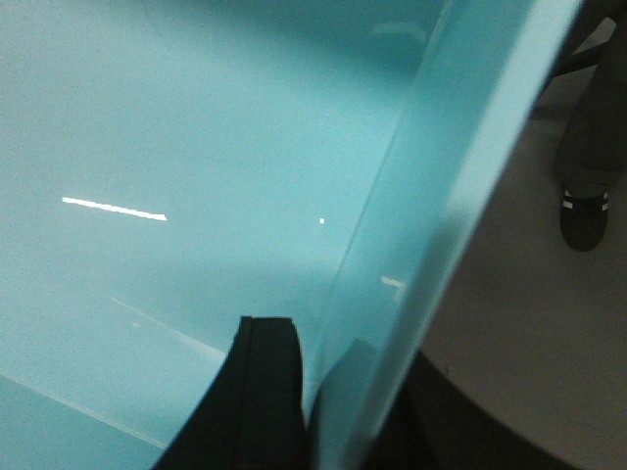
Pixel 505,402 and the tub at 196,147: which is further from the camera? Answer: pixel 505,402
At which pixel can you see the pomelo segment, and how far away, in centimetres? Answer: pomelo segment not found
